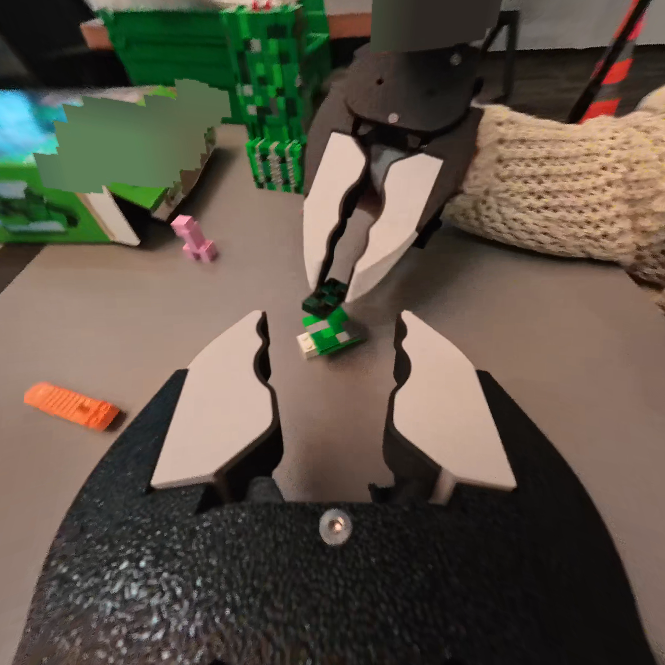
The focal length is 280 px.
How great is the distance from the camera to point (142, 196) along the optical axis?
0.856ft

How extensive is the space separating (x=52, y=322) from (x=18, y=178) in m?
0.129

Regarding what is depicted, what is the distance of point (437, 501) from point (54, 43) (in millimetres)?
1502

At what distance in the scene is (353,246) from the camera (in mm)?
280

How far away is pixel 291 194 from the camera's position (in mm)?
341

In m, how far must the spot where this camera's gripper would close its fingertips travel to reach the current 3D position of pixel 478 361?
0.123

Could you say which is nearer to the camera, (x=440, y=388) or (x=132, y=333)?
(x=440, y=388)

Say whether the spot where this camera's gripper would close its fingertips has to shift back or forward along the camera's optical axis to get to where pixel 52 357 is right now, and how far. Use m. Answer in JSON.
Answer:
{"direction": "forward", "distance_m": 0.070}

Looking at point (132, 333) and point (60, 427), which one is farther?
point (132, 333)

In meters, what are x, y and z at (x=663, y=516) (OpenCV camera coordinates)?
(0.171, 0.095, 0.145)

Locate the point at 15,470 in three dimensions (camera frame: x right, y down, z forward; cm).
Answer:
(-19.1, 8.3, 16.8)

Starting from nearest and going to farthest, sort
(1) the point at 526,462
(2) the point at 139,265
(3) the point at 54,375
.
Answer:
(1) the point at 526,462 → (3) the point at 54,375 → (2) the point at 139,265

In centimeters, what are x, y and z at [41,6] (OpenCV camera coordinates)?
(-87.7, -98.5, 84.1)

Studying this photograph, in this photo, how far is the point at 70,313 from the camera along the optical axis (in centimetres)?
24.0

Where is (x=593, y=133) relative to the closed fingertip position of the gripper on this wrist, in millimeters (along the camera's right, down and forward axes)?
(203, -146, 73)

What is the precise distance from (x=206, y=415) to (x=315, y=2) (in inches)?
27.55

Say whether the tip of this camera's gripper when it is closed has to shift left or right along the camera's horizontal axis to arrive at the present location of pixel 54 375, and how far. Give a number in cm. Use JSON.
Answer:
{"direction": "left", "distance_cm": 20.4}

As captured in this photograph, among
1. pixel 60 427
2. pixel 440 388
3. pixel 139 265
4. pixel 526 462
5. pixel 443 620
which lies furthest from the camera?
pixel 139 265

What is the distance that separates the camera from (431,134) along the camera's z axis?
0.154m

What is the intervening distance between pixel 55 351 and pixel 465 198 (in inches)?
14.14

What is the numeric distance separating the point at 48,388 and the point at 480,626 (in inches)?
10.43

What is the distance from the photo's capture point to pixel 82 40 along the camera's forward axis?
3.088 ft

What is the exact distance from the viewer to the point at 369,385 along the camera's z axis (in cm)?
19.3

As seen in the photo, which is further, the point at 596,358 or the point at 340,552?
the point at 596,358

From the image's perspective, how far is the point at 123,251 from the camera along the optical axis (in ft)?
0.942

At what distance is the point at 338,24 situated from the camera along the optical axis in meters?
0.534

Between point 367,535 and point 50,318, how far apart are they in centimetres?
31.4
